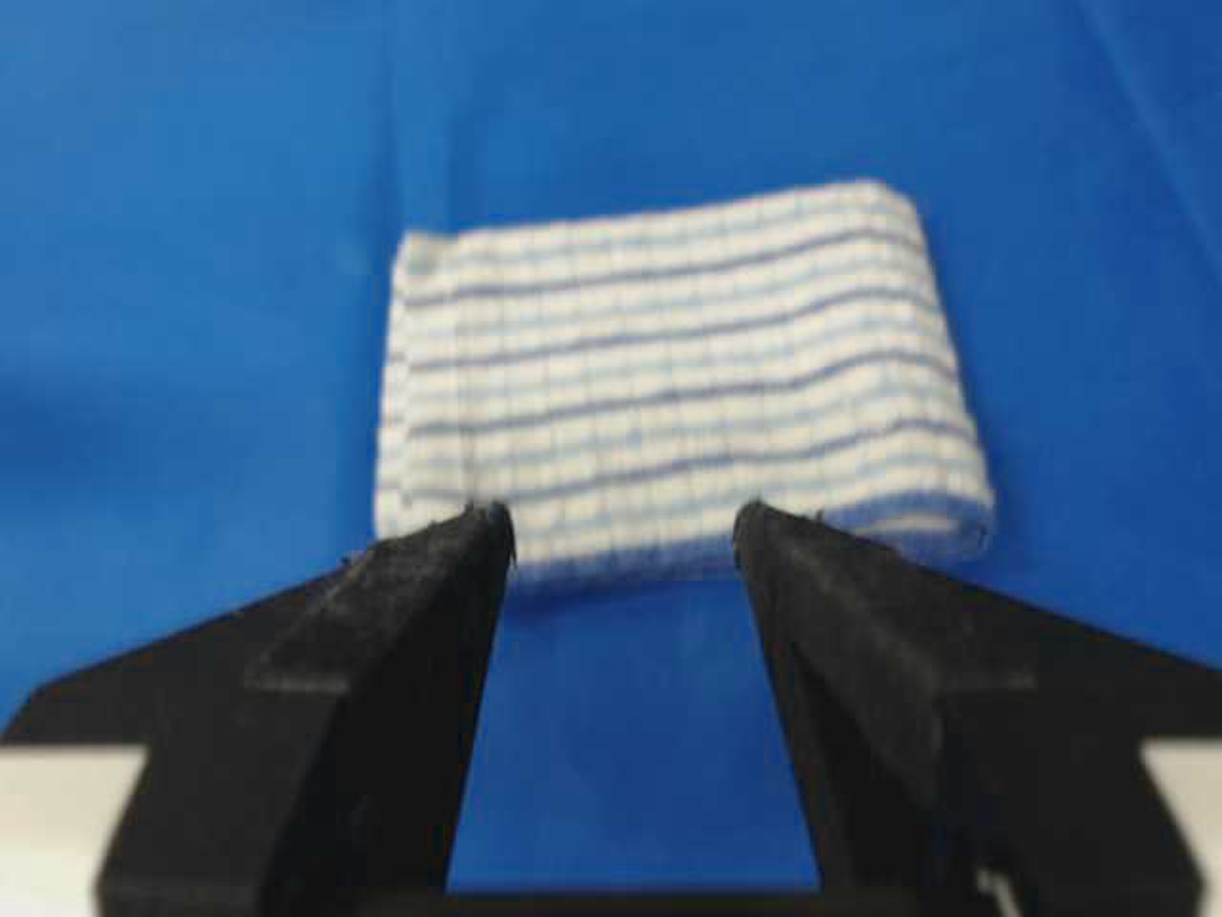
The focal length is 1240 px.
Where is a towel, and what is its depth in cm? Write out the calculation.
Position in the image: (621, 377)
Opposite edges: (382, 403), (958, 367)
Size in the image = √((958 − 382)² + (403 − 367)²) = 577 px
Actual size ≈ 18.7 cm
Distance = focal length × actual size / size in the image = 1240 × 18.7 / 577 = 40.2 cm
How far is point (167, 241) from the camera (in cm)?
47.5
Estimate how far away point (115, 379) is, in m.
0.438
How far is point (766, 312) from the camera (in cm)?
41.3
